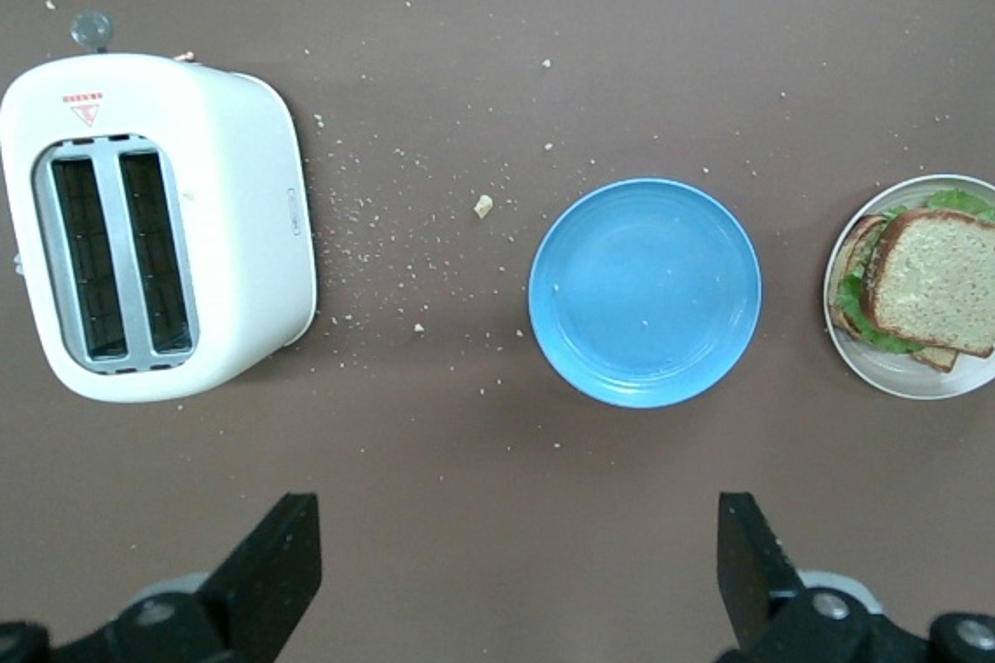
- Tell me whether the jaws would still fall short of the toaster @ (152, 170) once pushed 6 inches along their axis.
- Yes
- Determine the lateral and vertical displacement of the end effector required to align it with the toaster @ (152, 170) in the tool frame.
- Go 9.8 inches left and 3.6 inches up.
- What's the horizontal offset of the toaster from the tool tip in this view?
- Just about 9.8 inches left.
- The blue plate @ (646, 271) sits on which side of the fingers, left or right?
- The blue plate? right.
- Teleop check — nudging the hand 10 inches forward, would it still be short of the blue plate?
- Yes
